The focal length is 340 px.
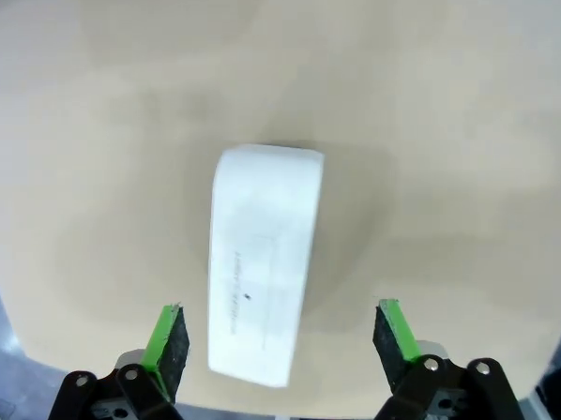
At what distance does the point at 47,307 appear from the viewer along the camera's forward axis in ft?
0.905

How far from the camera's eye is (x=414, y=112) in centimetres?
19.9

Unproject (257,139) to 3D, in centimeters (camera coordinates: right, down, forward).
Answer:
(-1.5, -4.5, 21.3)

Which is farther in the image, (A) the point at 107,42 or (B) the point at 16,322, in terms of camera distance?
(B) the point at 16,322

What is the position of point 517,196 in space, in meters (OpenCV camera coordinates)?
(0.171, -0.011, 0.205)

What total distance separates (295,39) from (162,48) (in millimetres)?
88

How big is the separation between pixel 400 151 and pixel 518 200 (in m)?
0.101

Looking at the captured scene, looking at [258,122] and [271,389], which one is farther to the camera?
[271,389]

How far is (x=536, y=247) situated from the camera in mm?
213

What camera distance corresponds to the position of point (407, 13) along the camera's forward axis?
18.1 centimetres

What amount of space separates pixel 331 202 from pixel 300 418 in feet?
0.800

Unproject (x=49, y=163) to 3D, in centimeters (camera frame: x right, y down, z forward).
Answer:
(-18.9, -3.9, 23.2)

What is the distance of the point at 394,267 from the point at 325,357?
0.309 feet

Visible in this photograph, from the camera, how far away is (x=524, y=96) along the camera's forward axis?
185 millimetres

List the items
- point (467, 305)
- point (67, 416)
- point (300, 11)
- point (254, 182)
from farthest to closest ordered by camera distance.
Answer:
point (467, 305)
point (300, 11)
point (254, 182)
point (67, 416)

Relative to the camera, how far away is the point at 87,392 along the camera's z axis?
3.15 inches

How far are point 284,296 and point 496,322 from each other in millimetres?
201

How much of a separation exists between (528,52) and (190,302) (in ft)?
1.035

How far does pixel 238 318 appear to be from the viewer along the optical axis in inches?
6.59

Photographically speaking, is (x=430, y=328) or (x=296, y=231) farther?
(x=430, y=328)

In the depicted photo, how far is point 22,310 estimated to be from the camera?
0.284m

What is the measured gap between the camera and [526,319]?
231mm

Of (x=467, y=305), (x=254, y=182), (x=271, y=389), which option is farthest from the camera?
(x=271, y=389)
